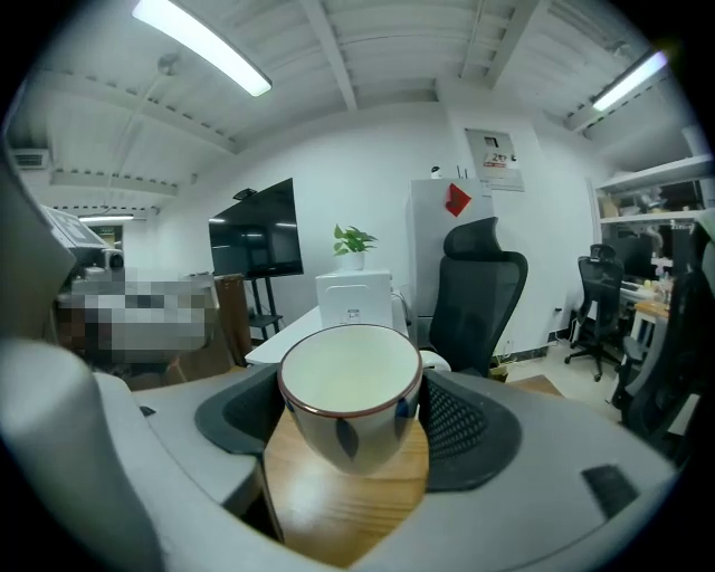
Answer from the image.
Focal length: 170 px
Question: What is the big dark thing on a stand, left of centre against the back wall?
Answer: It is a large flat screen, like a television, on a stand.

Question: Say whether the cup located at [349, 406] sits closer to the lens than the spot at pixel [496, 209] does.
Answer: yes

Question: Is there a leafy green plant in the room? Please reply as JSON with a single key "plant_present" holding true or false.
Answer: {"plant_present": true}

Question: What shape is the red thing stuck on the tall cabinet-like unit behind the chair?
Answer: A diamond shape

